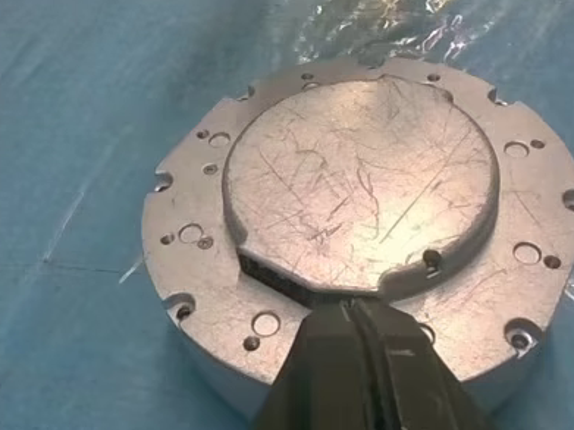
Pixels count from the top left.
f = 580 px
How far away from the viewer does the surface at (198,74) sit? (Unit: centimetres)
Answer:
about 23.1cm
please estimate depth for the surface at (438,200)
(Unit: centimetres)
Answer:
about 11.4cm
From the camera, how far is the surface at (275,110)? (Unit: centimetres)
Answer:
about 13.4cm
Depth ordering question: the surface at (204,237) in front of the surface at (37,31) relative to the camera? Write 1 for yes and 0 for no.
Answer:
1
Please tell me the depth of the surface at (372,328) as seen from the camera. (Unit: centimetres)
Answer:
about 8.9cm
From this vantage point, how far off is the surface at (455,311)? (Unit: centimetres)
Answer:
about 10.5cm
